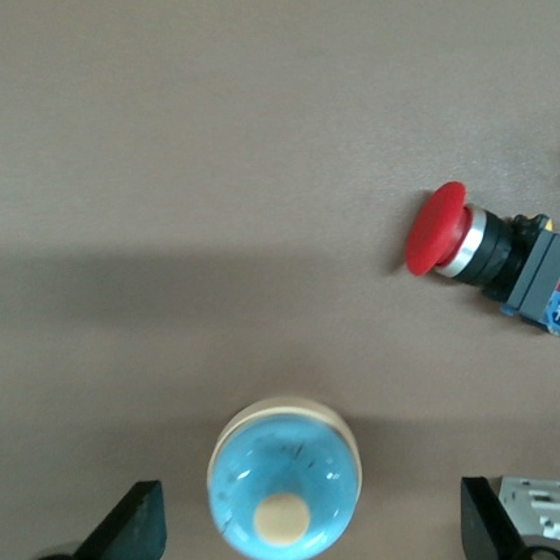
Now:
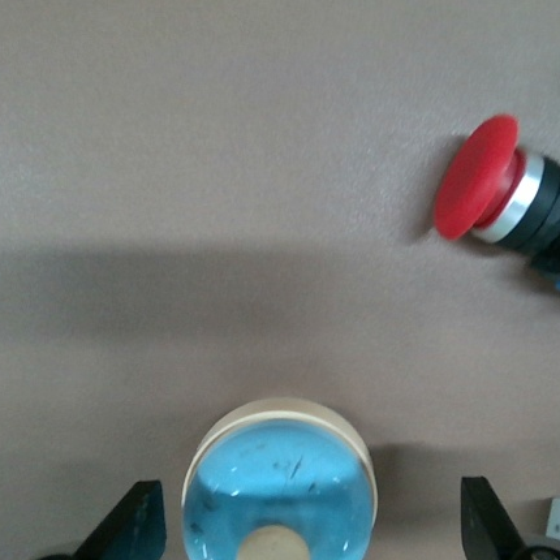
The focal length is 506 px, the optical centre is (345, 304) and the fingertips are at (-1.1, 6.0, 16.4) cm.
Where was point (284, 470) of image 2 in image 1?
[289, 452]
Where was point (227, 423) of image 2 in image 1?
[244, 417]
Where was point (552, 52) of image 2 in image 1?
[499, 126]
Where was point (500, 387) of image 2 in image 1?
[460, 387]
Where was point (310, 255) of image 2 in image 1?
[308, 285]
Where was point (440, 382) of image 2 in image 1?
[412, 383]
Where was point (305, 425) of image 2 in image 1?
[305, 418]
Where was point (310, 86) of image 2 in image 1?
[307, 151]
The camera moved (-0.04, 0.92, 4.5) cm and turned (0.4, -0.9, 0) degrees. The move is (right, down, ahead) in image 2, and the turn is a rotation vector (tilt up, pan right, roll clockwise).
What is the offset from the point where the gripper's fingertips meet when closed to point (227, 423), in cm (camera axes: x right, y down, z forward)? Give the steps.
Match in image 1: (244, 417)
Lens distortion: small
Without the rotation = (244, 417) rotated by (-0.4, 0.9, 0) degrees = (252, 420)
Parallax in x = 252 - 227 = 25 px
Pixels from centre = 252 - 345 = -93 px
Depth = (focal length * move right - pixels from centre * move ahead) / parallax = (506 * (-0.04) - (-93) * 4.5) / 25 = (-20.24 - (-418.5)) / 25 = 398.26 / 25 = 15.9 cm
Right of the camera = (x - centre x) * depth / focal length = (227 - 345) * 15.9 / 506 = -3.7 cm
Down from the camera = (y - centre y) * depth / focal length = (423 - 304) * 15.9 / 506 = 3.7 cm
Offset = (right, down, depth) - fingertips = (-3.7, 3.7, 15.9) - (-1.1, 6.0, 16.4) = (-2.6, -2.3, -0.5) cm
Would the fingertips close on that exact spot? no
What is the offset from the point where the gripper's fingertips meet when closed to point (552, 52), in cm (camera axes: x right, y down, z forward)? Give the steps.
Match in image 1: (499, 126)
Lens distortion: small
Without the rotation = (499, 126) rotated by (-0.4, 0.9, 0) degrees = (507, 129)
Parallax in y = 129 - 52 = 77 px
Pixels from centre = 129 - 304 = -175 px
Depth = (focal length * move down - pixels from centre * move ahead) / parallax = (506 * 0.92 - (-175) * 4.5) / 77 = (465.52 - (-787.5)) / 77 = 1253.02 / 77 = 16.3 cm
Right of the camera: about 6.7 cm
Down from the camera: about -8.3 cm
Offset = (right, down, depth) - fingertips = (6.7, -8.3, 16.3) - (-1.1, 6.0, 16.4) = (7.8, -14.3, -0.1) cm
Would the fingertips close on that exact spot? no
